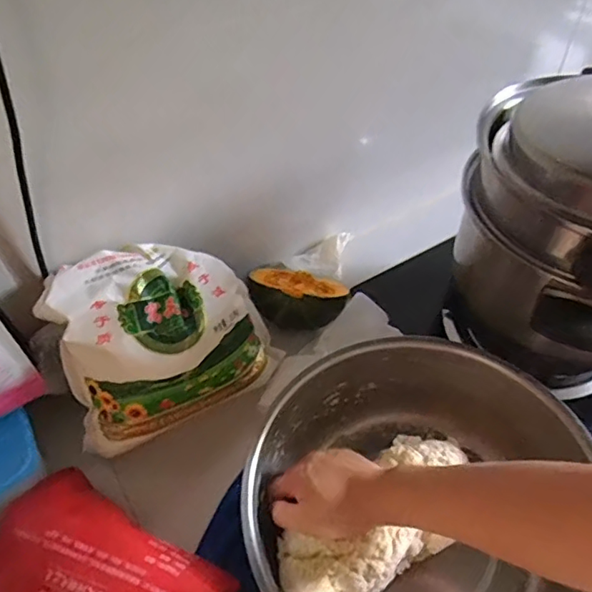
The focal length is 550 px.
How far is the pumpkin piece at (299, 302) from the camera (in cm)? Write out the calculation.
Endpoints: (247, 276), (350, 297)
True size ~ 12.8 cm
Apparent size = sqrt((350 - 247)**2 + (297 - 276)**2) = 105 px
Distance from the camera = focal length * true size / apparent size = 550 * 12.8 / 105 = 67.0 cm
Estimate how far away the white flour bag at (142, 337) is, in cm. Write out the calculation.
Endpoints: (40, 368), (235, 272)
True size ~ 22.1 cm
Apparent size = sqrt((235 - 40)**2 + (368 - 272)**2) = 217 px
Distance from the camera = focal length * true size / apparent size = 550 * 22.1 / 217 = 56.0 cm
